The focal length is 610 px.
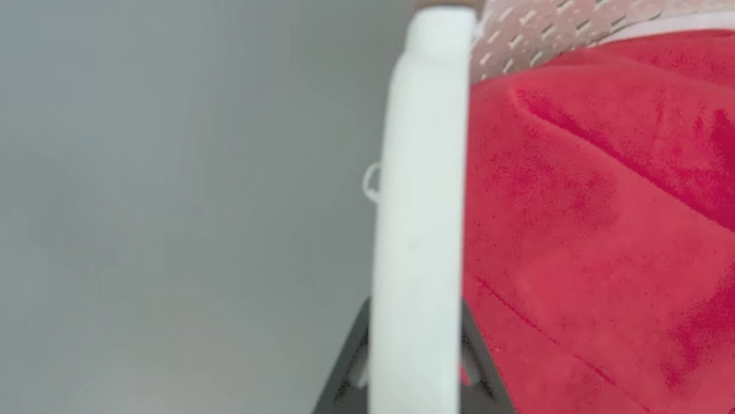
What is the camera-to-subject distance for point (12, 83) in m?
0.229

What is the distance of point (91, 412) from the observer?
0.225 meters

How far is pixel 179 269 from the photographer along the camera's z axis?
0.750 feet

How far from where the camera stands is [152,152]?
0.229 meters

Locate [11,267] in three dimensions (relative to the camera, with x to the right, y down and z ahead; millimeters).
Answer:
(-133, 23, 227)

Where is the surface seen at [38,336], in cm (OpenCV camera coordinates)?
(-12.4, 4.9, 22.6)

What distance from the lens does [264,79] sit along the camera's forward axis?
0.761 feet

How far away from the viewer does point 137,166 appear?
22.8 centimetres

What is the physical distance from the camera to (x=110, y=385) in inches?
8.90

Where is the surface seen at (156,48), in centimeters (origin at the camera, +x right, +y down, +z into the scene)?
(-7.6, -5.7, 22.9)

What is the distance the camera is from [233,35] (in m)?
0.231

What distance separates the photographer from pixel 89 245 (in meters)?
0.227
